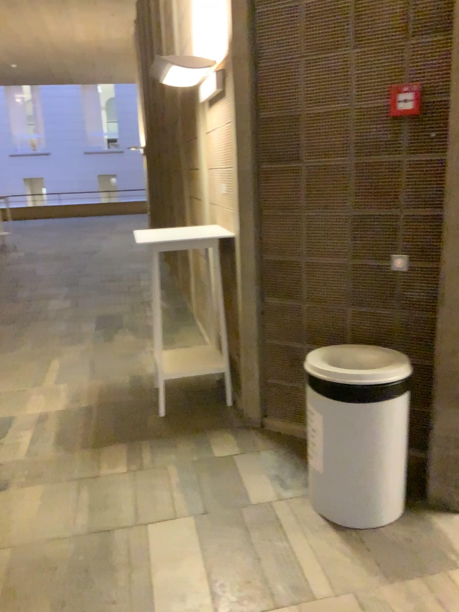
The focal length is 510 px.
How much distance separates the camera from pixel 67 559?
215 centimetres

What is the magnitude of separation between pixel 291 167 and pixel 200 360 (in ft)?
5.39

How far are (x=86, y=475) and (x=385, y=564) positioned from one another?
155 centimetres

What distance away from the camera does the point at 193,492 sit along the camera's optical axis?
2.56m

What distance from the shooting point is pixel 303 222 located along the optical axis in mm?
2740

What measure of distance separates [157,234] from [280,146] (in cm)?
95

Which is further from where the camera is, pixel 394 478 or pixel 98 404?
pixel 98 404

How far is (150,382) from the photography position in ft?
12.8

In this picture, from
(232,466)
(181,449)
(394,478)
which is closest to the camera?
(394,478)

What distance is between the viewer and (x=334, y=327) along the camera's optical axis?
9.21ft

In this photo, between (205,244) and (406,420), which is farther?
(205,244)

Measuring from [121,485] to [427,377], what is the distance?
1605mm

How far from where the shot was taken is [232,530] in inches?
89.6

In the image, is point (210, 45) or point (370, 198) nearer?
point (370, 198)

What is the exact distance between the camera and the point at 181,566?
82.1 inches

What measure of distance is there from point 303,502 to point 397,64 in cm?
209

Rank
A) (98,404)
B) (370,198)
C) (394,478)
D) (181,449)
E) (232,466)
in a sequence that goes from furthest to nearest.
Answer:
1. (98,404)
2. (181,449)
3. (232,466)
4. (370,198)
5. (394,478)

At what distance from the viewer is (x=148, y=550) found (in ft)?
7.17

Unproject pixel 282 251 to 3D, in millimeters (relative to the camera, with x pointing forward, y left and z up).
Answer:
(2840, -298, 268)

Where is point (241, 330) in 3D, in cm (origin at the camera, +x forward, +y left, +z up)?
(307, -8, -18)

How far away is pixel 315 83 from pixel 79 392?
265 centimetres

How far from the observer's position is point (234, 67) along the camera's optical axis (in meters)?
2.71

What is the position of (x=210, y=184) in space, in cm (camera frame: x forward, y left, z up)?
(355, 13, 80)
